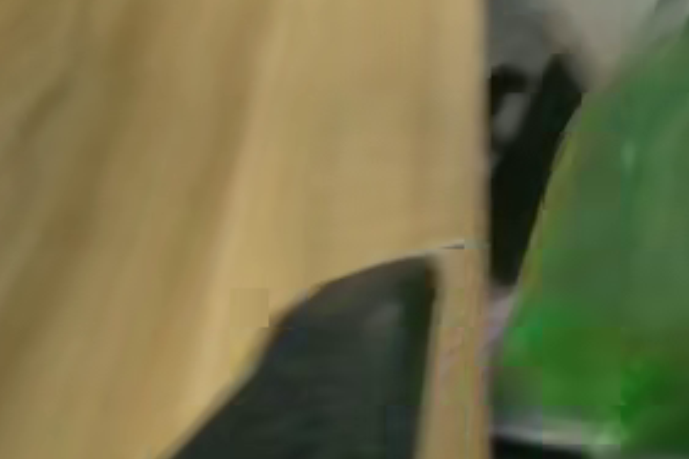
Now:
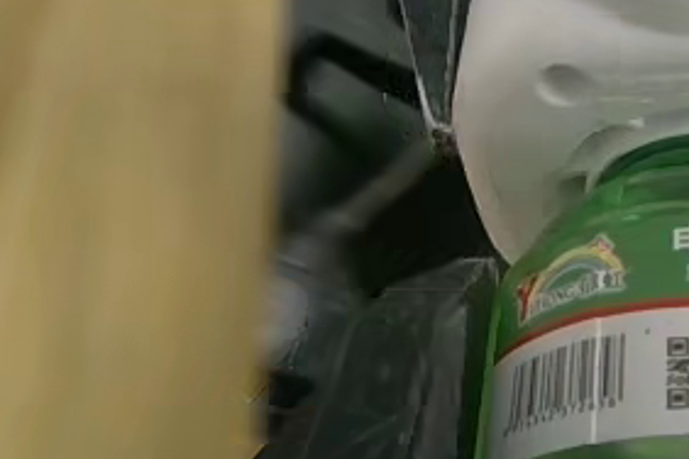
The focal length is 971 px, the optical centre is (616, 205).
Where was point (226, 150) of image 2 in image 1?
[439, 141]
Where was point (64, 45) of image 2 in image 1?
[285, 50]
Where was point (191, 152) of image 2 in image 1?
[407, 144]
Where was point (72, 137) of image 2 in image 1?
[296, 134]
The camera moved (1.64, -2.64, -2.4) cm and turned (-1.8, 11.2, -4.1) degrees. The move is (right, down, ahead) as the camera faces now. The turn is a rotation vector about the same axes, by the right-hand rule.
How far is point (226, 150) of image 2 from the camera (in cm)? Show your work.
In image 1: (439, 141)
Lens distortion: small
With the camera's turn undone = (439, 141) rotated by (1.8, -11.2, 4.1) degrees = (239, 85)
Disparity in y = 85 - 150 = -65 px
Pixels from centre = 85 - 205 = -120 px
Depth = (focal length * move down - pixels from centre * move ahead) / disparity = (971 * (-2.64) - (-120) * (-2.4)) / (-65) = (-2563.44 - 288) / (-65) = -2851.44 / (-65) = 43.9 cm
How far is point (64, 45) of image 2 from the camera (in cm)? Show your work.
In image 1: (285, 50)
Lens distortion: small
With the camera's turn undone = (285, 50) rotated by (1.8, -11.2, 4.1) degrees = (67, -30)
Disparity in y = -30 - 45 = -75 px
Pixels from centre = -30 - 205 = -235 px
Depth = (focal length * move down - pixels from centre * move ahead) / disparity = (971 * (-2.64) - (-235) * (-2.4)) / (-75) = (-2563.44 - 564) / (-75) = -3127.44 / (-75) = 41.7 cm
